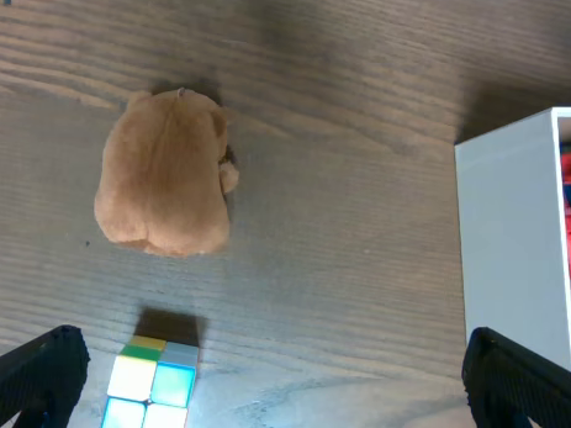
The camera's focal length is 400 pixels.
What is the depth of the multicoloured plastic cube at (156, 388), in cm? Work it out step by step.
Real span: about 5.1 cm
Edge pixels: (111, 379), (191, 395)
Span in the image = sqrt((191 - 111)^2 + (395 - 379)^2) = 82 px
Distance = focal length * real span / span in the image = 400 * 5.1 / 82 = 24.9 cm
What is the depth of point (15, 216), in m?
0.292
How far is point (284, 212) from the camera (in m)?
0.317
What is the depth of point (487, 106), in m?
0.346
